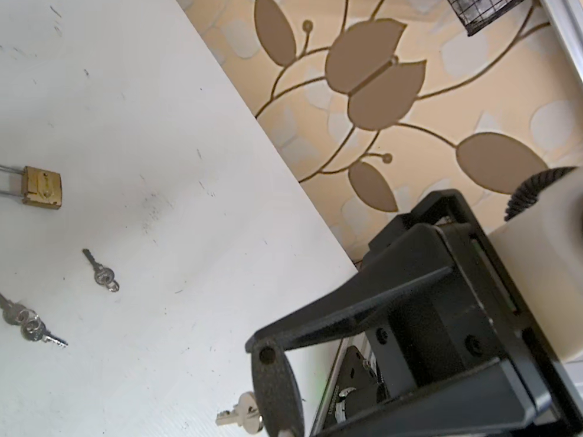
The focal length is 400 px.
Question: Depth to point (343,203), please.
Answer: 728 mm.

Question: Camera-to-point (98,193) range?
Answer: 369 mm.

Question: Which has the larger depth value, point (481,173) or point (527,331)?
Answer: Point (481,173).

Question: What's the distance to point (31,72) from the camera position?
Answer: 370 mm.

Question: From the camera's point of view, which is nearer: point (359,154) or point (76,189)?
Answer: Point (76,189).

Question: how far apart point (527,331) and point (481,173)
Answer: 540 mm.

